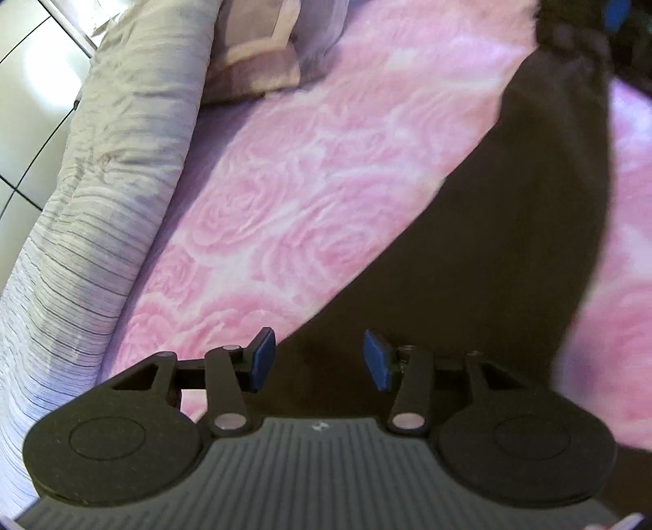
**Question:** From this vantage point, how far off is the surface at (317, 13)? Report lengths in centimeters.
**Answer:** 33.0 cm

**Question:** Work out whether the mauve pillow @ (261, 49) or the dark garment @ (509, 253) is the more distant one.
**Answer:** the mauve pillow

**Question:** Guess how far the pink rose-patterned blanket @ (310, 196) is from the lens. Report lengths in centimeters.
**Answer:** 22.1 cm

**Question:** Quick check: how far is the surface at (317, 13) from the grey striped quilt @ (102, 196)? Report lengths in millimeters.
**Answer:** 380 mm

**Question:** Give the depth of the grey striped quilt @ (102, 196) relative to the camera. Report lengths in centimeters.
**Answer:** 26.1 cm

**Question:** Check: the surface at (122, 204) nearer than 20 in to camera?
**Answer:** yes

